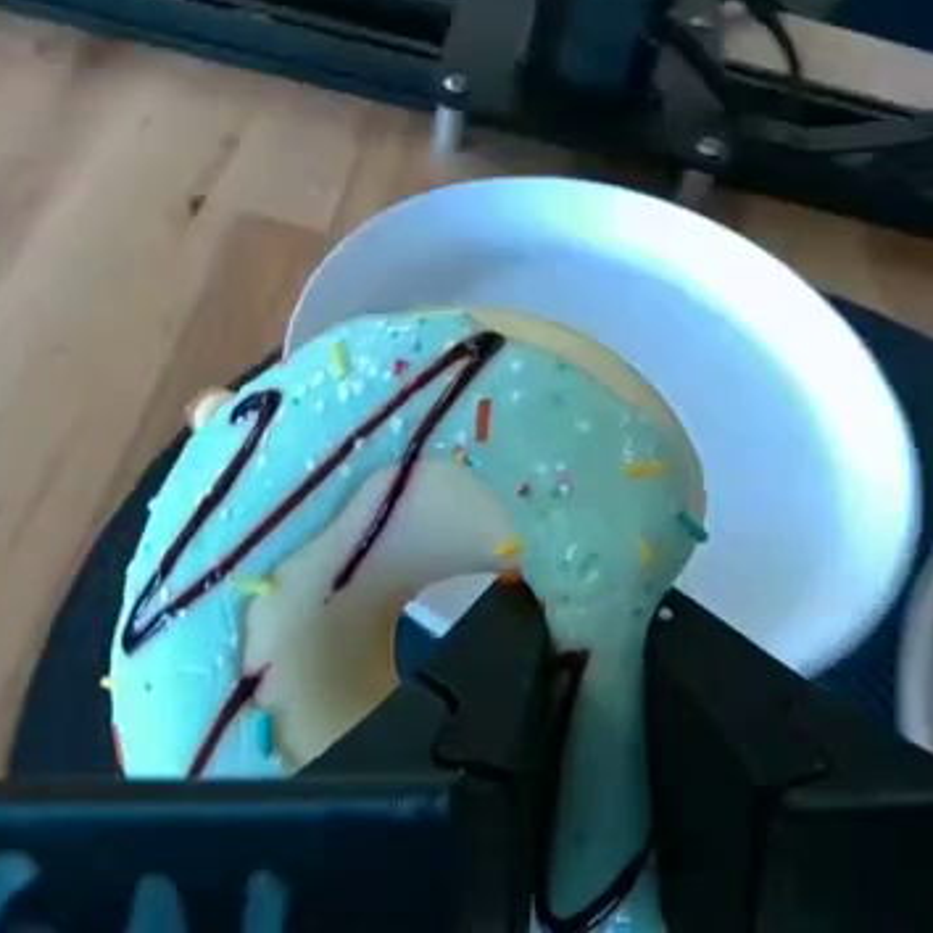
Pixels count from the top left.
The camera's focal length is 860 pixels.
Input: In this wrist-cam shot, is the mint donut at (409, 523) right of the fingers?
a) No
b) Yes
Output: a
